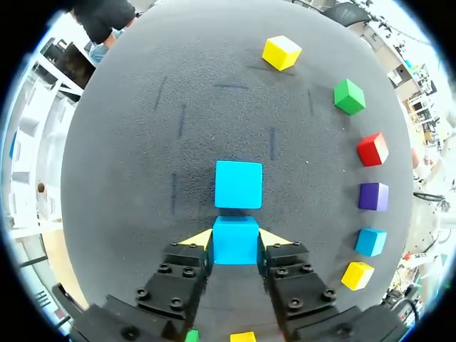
The light-blue cube near column 238, row 178 is approximately 1 in in width.
